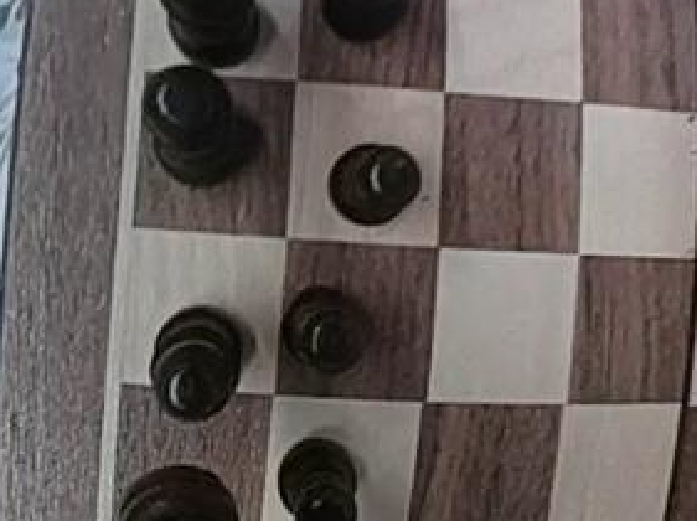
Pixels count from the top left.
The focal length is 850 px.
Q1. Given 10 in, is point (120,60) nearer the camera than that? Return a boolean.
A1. true

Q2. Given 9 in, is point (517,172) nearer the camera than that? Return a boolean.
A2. true

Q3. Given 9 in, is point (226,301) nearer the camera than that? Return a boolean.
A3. true

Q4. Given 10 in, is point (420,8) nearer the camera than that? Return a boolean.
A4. true

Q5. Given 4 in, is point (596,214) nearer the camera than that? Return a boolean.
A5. false

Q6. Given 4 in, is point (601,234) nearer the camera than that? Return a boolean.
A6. false

